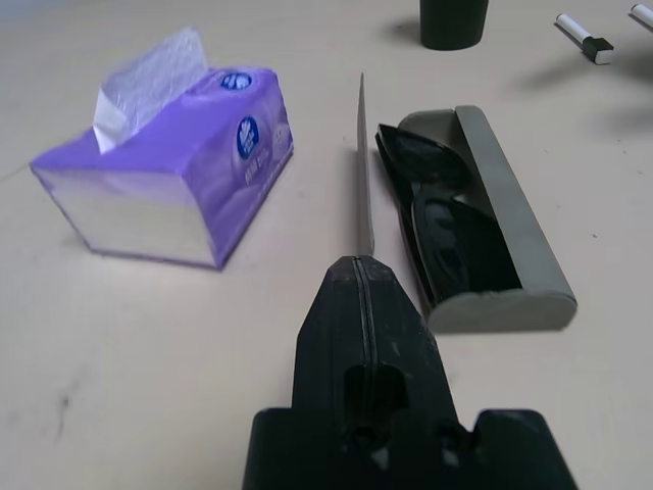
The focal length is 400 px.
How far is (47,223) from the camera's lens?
0.28 metres

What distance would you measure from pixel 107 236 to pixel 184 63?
11.5cm

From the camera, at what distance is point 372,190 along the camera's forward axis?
250 millimetres

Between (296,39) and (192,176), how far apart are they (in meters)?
0.38

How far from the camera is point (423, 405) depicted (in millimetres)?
71

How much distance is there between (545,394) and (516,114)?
0.22 m

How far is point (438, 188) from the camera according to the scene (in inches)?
8.31

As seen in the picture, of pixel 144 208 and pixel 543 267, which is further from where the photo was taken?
pixel 144 208

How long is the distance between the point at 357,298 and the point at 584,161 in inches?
8.67

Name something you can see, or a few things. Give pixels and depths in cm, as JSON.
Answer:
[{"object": "dark cap", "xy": [597, 49], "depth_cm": 33.0}]

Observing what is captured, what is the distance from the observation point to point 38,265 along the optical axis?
246 mm

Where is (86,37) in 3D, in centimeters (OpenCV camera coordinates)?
(-39.4, -34.1, 64.7)

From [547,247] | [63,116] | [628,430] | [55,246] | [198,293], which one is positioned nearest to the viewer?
[628,430]

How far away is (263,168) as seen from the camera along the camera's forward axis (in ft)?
0.82

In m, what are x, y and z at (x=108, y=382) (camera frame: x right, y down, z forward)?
(-0.099, 0.061, 0.179)

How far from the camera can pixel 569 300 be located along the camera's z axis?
15.5 centimetres

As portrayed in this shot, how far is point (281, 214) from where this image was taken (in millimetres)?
247

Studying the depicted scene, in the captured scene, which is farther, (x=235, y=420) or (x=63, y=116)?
(x=63, y=116)
